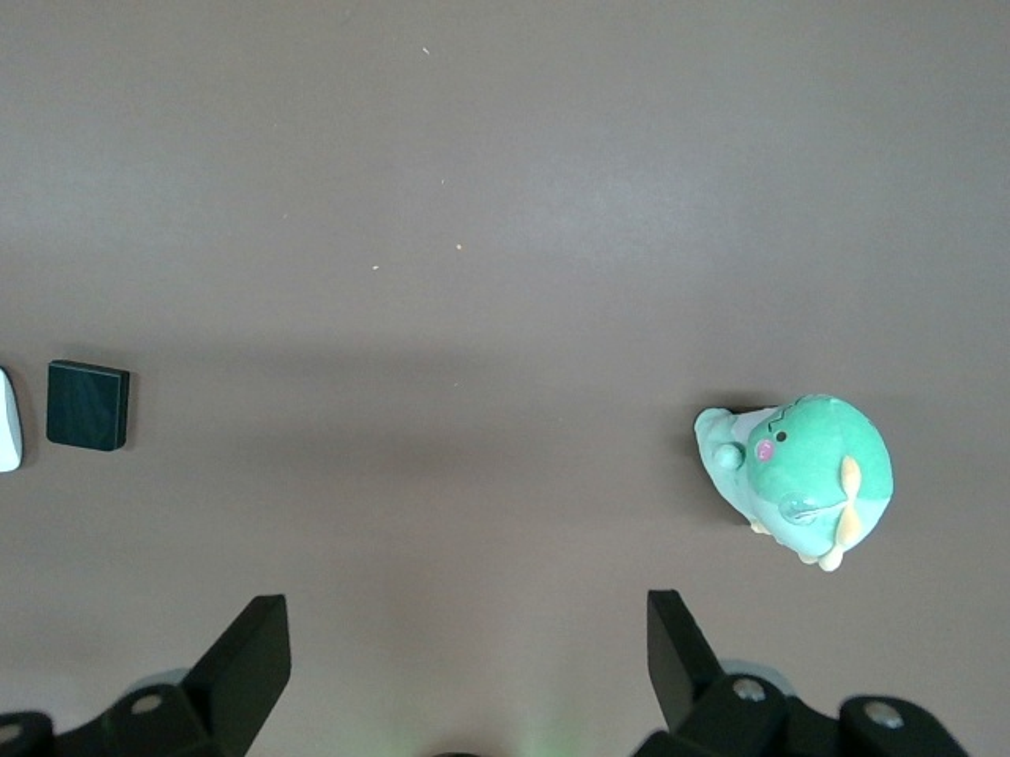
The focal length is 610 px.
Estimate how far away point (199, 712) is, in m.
0.11
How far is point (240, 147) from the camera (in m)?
0.57
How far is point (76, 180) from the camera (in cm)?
58.2
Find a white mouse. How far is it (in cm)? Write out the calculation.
Position in the image: (8, 406)
Opposite edges: (11, 385), (11, 470)
Apparent size = 470 - 385 = 85 px
Real size ≈ 8.8 cm
Distance from the camera = focal length × real size / apparent size = 610 × 8.8 / 85 = 63.2 cm
